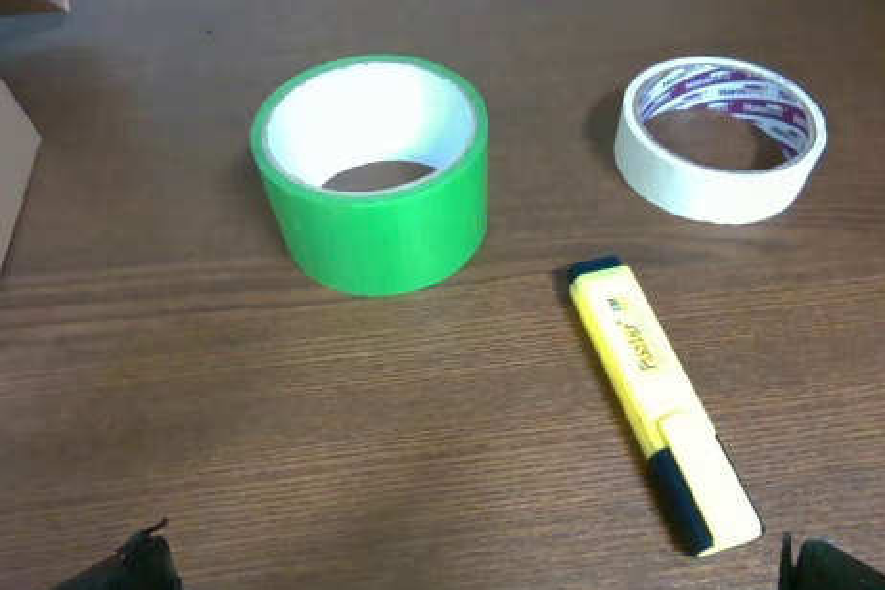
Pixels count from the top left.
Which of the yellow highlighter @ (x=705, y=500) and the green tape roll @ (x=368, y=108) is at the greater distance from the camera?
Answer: green tape roll
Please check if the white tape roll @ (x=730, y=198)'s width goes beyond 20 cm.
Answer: no
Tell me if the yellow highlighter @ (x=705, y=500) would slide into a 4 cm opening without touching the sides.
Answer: yes
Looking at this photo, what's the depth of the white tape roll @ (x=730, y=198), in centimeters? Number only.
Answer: 26.3
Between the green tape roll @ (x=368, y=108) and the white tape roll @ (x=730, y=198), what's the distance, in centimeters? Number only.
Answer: 16.1
